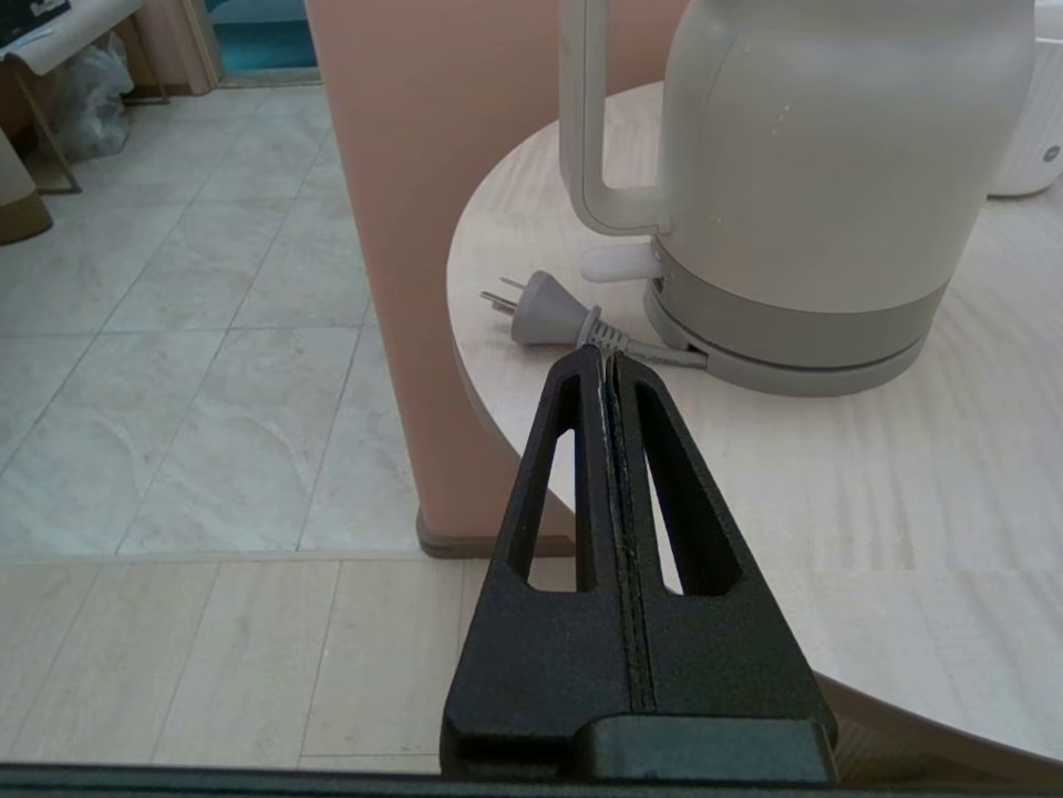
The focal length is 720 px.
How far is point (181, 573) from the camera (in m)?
1.149
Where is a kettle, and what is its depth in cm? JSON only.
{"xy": [840, 101], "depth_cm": 25.0}
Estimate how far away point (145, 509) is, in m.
1.236
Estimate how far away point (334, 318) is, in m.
1.600
